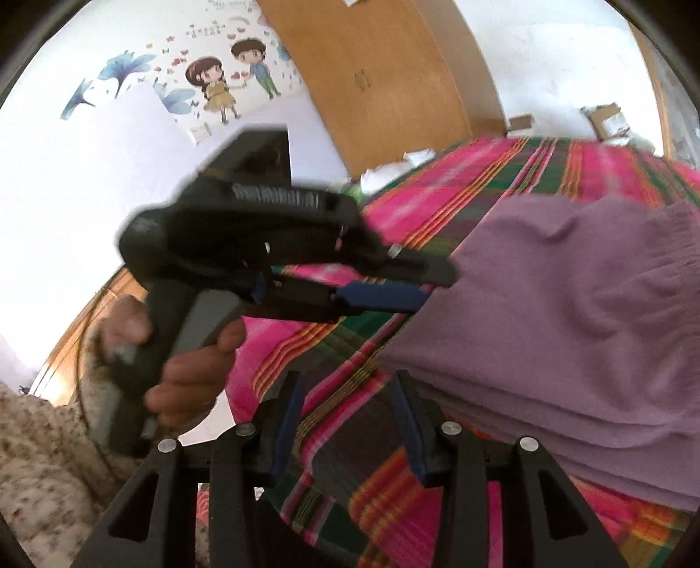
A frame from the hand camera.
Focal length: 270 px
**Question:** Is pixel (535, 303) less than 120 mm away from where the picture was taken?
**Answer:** no

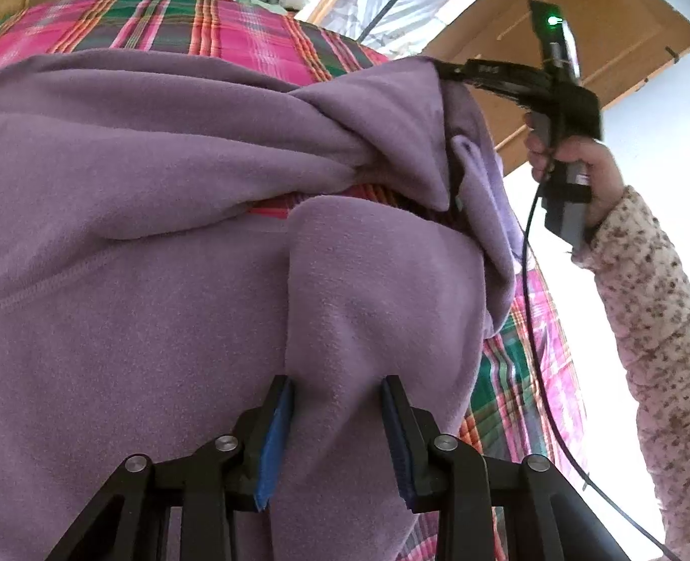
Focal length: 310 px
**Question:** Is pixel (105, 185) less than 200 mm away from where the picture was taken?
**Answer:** yes

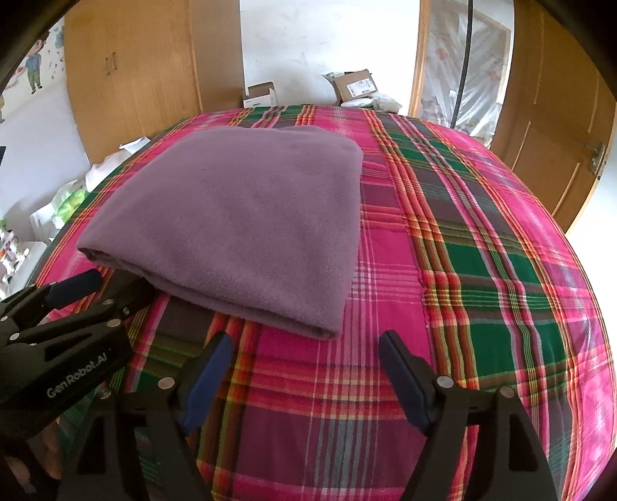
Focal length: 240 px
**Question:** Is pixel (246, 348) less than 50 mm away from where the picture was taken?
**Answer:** no

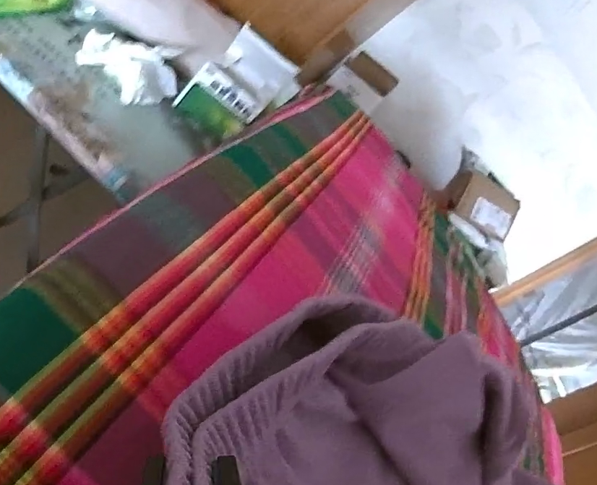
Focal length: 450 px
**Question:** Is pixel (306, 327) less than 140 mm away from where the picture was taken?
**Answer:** no

